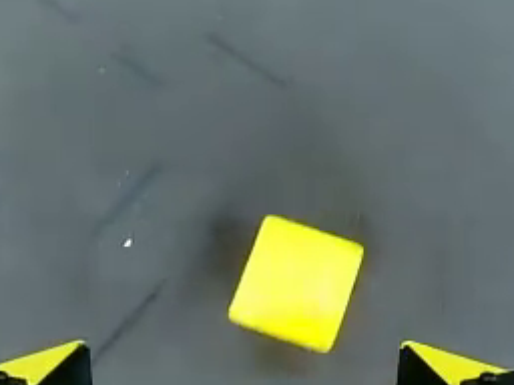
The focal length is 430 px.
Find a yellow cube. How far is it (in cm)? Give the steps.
Location: (302, 269)
Opposite edges: (277, 338), (314, 230)
Apparent size = sqrt((314 - 277)^2 + (338 - 230)^2) = 114 px
Physical size ≈ 3.1 cm
Depth = focal length * physical size / apparent size = 430 * 3.1 / 114 = 11.7 cm
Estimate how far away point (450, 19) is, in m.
0.18
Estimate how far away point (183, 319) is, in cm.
13.9
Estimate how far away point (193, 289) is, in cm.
14.2
